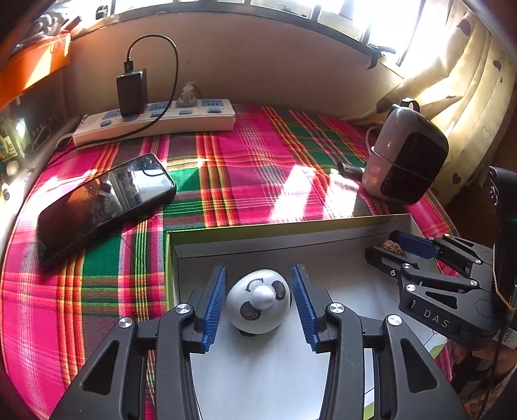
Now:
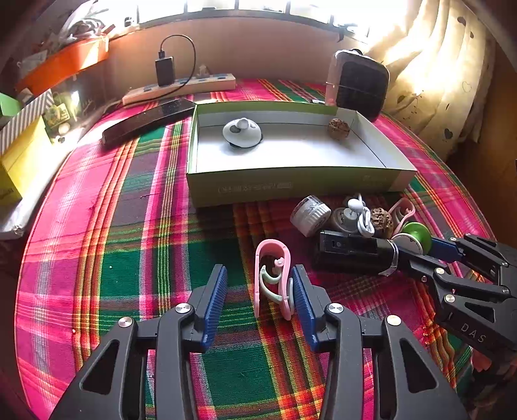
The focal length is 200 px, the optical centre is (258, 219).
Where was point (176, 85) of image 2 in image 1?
[146, 118]
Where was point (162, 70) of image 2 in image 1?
[126, 92]
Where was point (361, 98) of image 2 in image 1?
[411, 181]
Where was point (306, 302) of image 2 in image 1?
on the gripper
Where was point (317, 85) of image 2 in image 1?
[335, 122]
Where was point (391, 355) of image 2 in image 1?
on the gripper
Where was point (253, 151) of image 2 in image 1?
[276, 336]
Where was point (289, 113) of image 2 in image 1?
[330, 233]
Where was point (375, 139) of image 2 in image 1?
hidden
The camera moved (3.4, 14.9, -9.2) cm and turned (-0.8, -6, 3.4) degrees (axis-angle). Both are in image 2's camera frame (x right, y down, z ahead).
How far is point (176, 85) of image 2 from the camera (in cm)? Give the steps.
In image 1: (146, 118)
Lens distortion: too large to triangulate
Depth: about 32.0 cm
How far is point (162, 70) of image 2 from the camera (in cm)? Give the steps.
In image 1: (126, 92)
Lens distortion: too large to triangulate
Depth: about 29.4 cm
